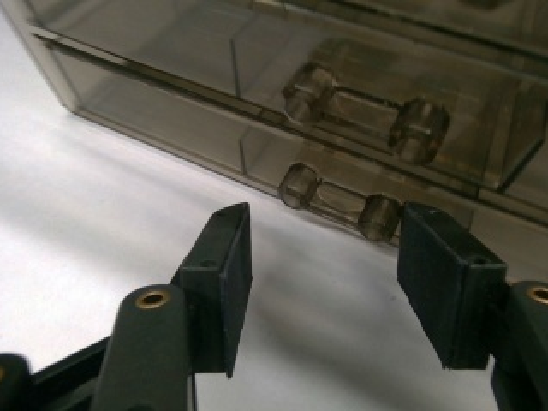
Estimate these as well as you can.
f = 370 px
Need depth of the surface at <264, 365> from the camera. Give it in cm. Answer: 10.2 cm
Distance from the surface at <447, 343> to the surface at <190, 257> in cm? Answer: 4.8 cm
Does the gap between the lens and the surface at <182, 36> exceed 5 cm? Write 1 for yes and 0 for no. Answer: 1
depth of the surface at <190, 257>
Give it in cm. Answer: 6.7 cm
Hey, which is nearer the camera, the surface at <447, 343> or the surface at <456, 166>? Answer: the surface at <447, 343>
